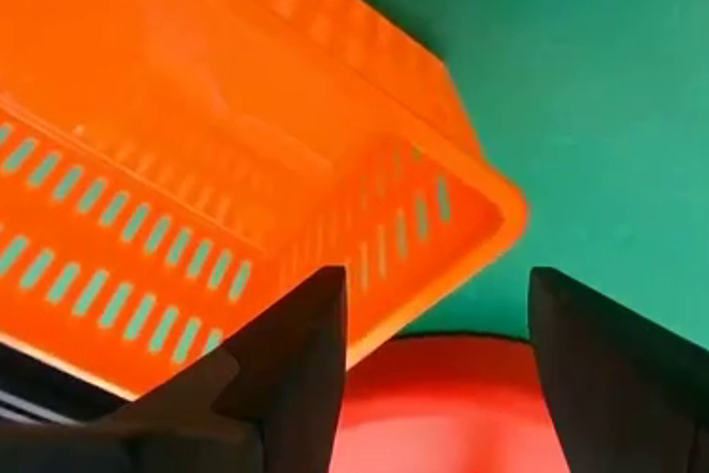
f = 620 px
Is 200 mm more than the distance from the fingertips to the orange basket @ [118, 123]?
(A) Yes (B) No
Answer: A
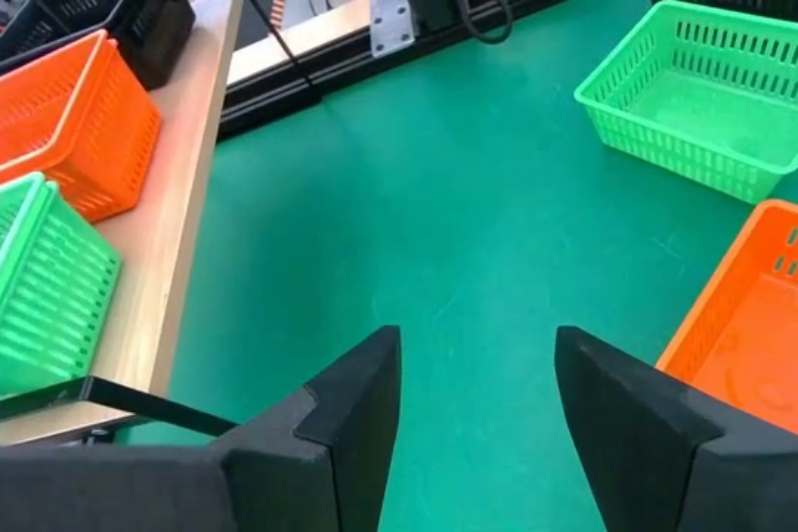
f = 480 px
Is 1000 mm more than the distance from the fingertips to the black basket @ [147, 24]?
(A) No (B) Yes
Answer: B
